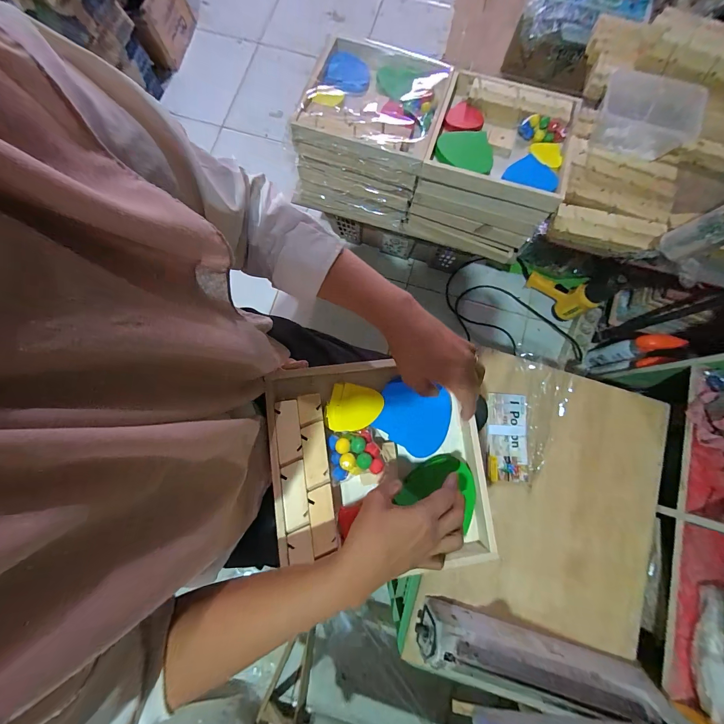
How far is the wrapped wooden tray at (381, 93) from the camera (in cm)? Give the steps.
Edge pixels: (306, 87), (435, 124)
Physical size ≈ 27.8 cm
Apparent size = √((435 - 306)² + (124 - 87)²) = 134 px
Focal length ≈ 310 px
Distance from the camera = focal length · physical size / apparent size = 310 · 27.8 / 134 = 64.3 cm
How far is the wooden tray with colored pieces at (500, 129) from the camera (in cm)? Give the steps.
Edge pixels: (424, 159), (563, 196)
Physical size ≈ 28.5 cm
Apparent size = √((563 - 424)² + (196 - 159)²) = 144 px
Distance from the camera = focal length · physical size / apparent size = 310 · 28.5 / 144 = 61.4 cm
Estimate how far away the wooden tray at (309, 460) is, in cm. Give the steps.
Edge pixels: (270, 465), (484, 467)
Physical size ≈ 28.5 cm
Apparent size = √((484 - 270)² + (467 - 465)²) = 214 px
Distance from the camera = focal length · physical size / apparent size = 310 · 28.5 / 214 = 41.3 cm
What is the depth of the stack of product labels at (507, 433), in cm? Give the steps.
Edge pixels: (505, 393), (508, 482)
Physical size ≈ 17.8 cm
Apparent size = √((508 - 505)² + (482 - 393)²) = 89 px
Distance from the camera = focal length · physical size / apparent size = 310 · 17.8 / 89 = 62.0 cm
